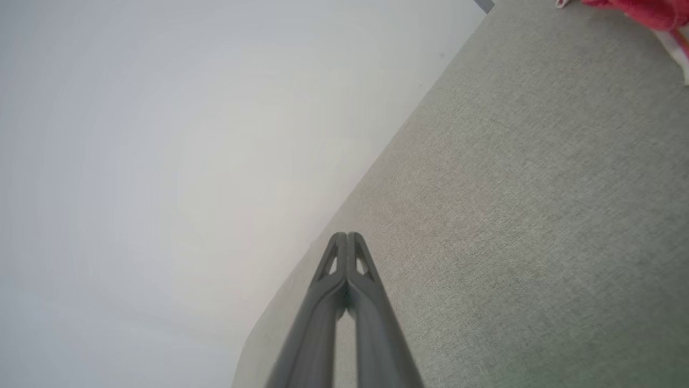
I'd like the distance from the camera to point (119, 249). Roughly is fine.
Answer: around 26 in
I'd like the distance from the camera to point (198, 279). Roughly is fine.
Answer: around 29 in
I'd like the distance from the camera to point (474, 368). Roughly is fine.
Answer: around 6 in
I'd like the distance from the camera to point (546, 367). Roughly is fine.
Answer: around 5 in
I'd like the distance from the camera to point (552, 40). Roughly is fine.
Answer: around 8 in
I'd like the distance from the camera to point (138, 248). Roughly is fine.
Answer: around 26 in
